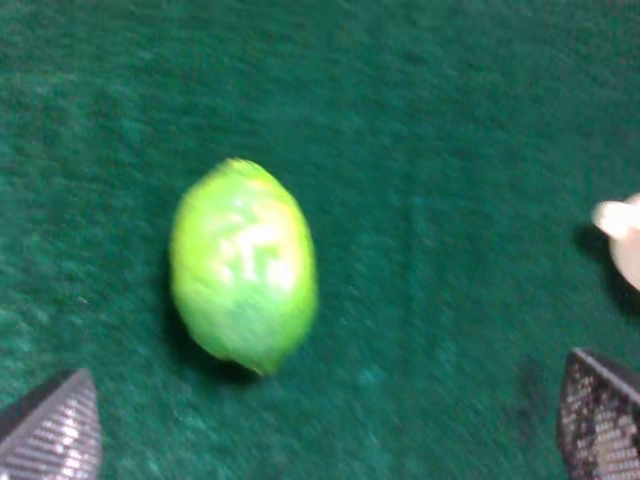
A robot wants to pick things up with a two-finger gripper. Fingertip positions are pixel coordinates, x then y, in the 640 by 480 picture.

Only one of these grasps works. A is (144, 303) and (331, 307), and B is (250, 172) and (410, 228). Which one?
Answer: A

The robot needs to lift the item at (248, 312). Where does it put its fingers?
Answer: [[145, 268], [330, 266]]

